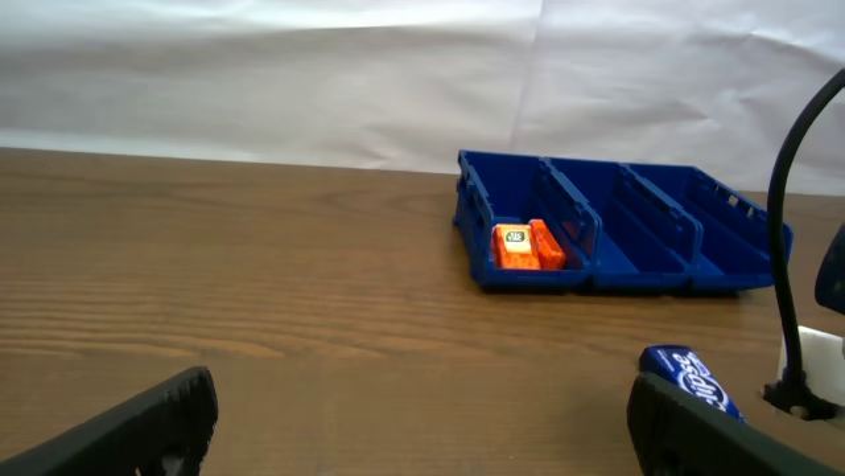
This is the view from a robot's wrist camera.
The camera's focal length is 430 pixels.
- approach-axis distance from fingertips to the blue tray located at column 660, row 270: 30cm.
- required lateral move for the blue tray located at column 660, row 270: Right.
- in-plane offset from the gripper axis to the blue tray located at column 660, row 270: 22cm right / 14cm down.
